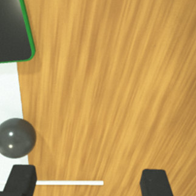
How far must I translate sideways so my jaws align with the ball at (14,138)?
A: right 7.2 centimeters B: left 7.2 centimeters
B
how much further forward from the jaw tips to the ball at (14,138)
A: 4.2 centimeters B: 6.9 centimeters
B
